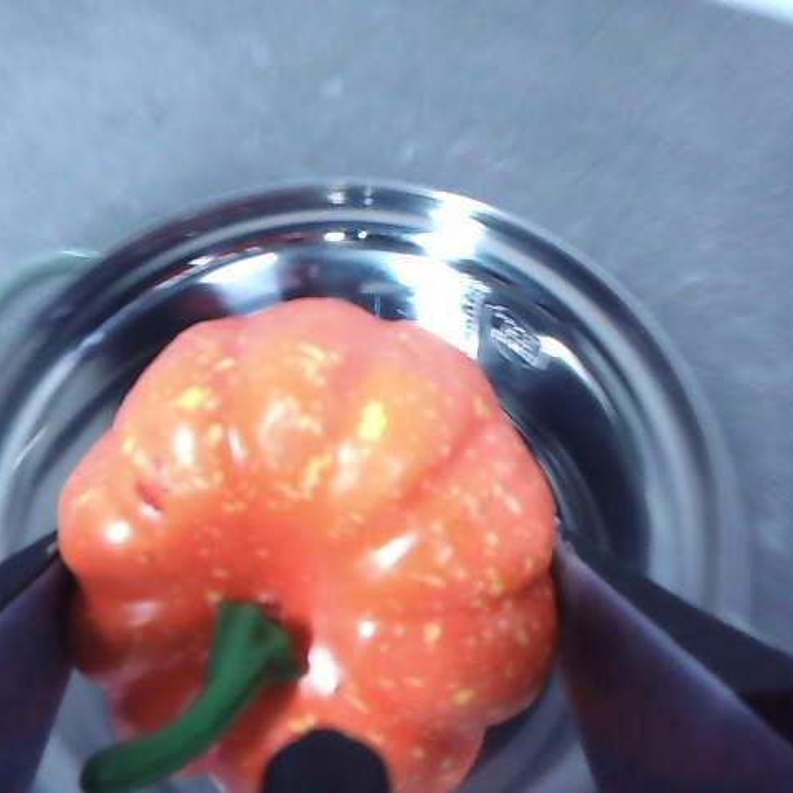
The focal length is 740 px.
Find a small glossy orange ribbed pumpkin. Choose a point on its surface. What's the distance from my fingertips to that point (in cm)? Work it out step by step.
Where the fingertips would meet: pixel (313, 537), depth ≈ 13.4 cm
Small glossy orange ribbed pumpkin: pixel (309, 555), depth ≈ 10.7 cm
Ahead = object depth − fingertip depth = 10.7 − 13.4 = -2.7 cm
Right of the fingertips ≈ 0.0 cm
Down from the fingertips ≈ -0.3 cm
Distance = √(ahead² + right² + down²) = √((-2.7)² + 0.0² + (-0.3)²) = 2.7 cm
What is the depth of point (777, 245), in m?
0.403
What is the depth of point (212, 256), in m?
0.279
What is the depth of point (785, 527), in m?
0.333
